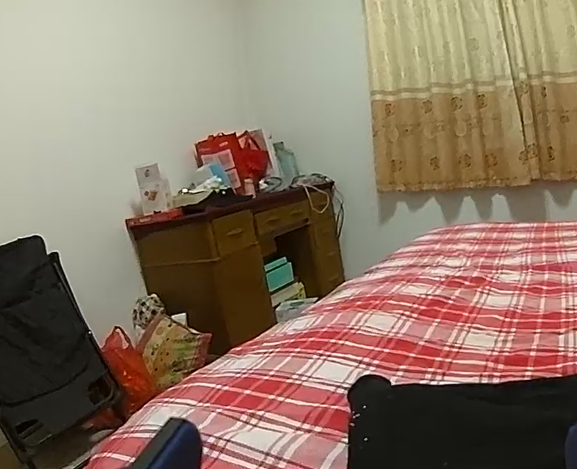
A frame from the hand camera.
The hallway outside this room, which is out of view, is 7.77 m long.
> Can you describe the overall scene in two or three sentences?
This is a bedroom with pale walls, where a bed with a patterned cover fills much of the foreground. A cluttered wooden desk stands in the corner near a curtained window. A dark folding chair and some bags sit to the left of the bed.
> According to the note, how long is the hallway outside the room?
7.77 m long
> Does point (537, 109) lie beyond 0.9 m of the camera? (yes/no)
Yes
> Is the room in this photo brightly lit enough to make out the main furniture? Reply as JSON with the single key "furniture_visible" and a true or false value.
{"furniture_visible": true}
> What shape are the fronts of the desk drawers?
The drawer fronts are rectangular.
